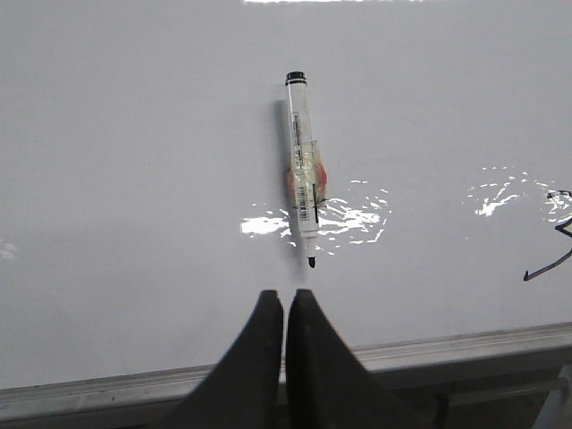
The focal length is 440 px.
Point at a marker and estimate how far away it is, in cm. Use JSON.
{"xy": [307, 169], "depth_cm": 30.8}
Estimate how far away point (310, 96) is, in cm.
33.6
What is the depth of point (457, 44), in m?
0.358
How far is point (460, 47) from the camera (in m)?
0.358
